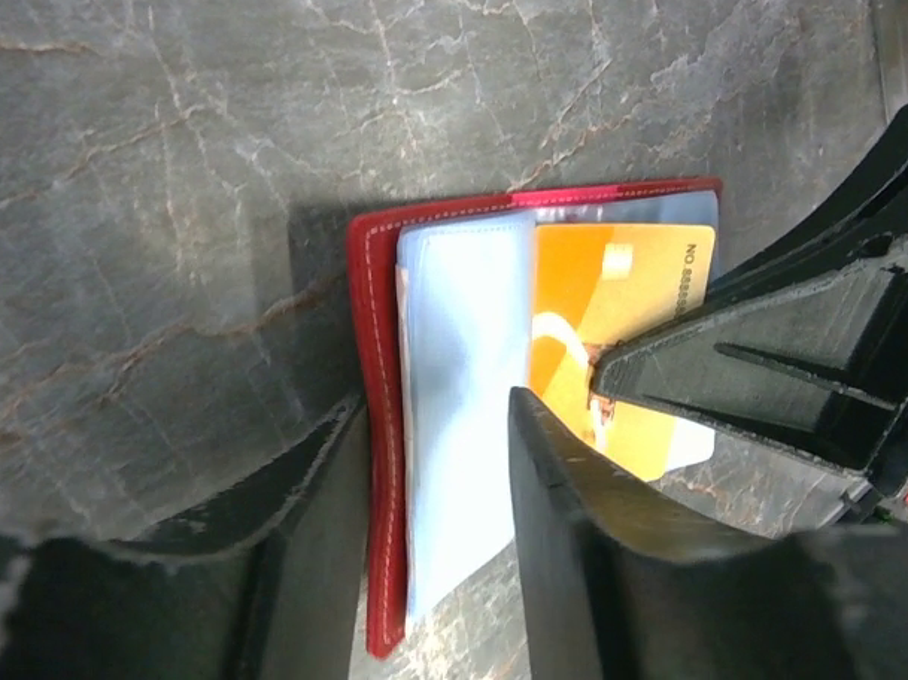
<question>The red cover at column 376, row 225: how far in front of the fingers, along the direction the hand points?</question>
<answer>roughly 2.0 centimeters</answer>
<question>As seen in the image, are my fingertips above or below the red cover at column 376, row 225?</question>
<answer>below</answer>
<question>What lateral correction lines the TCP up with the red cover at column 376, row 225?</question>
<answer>left 1.2 centimeters</answer>
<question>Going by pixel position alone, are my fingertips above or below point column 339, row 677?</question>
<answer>above</answer>
